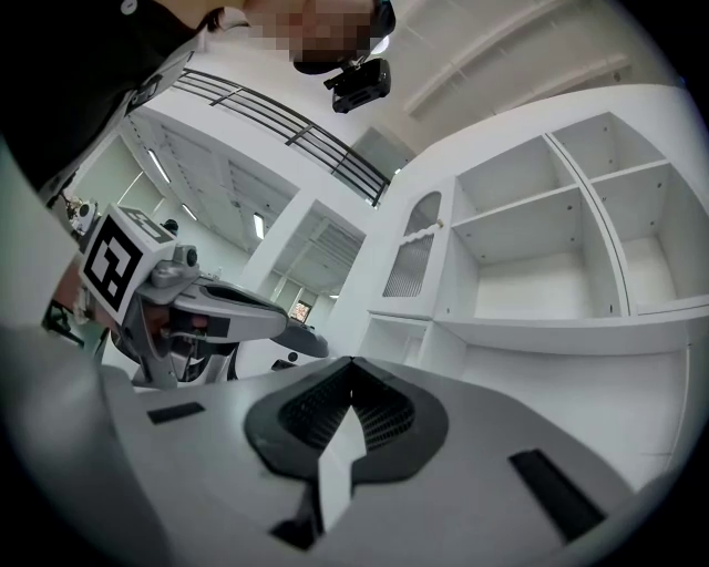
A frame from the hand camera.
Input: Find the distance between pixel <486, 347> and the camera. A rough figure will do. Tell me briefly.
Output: The picture puts pixel <486, 347> at a depth of 433 millimetres.
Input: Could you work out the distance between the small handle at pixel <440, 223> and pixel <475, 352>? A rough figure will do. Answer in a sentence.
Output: The 3D distance between the small handle at pixel <440, 223> and pixel <475, 352> comes to 451 millimetres.
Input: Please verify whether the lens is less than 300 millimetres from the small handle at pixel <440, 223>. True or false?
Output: false
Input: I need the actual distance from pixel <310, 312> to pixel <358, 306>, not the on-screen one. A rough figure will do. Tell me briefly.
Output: Going straight from pixel <310, 312> to pixel <358, 306> covers 5406 millimetres.
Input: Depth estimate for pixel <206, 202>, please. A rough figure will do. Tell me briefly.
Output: Pixel <206, 202> has a depth from the camera of 3178 millimetres.
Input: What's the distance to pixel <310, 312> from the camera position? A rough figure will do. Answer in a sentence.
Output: Seen from the camera, pixel <310, 312> lies at a depth of 6321 millimetres.
